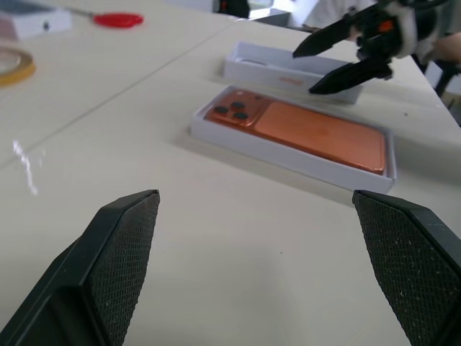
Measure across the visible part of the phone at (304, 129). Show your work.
Actual size ≈ 15.8 cm
Edge pixels: (216, 103), (385, 154)
Apparent size = sqrt((385 - 216)^2 + (154 - 103)^2) = 177 px
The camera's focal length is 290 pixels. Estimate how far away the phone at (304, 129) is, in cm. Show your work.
Depth = focal length * actual size / apparent size = 290 * 15.8 / 177 = 25.9 cm
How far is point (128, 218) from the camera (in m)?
0.076
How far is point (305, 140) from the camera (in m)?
0.245
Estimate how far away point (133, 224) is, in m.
0.079
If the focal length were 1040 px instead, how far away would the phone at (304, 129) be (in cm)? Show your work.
Depth = focal length * actual size / apparent size = 1040 * 15.8 / 177 = 92.8 cm
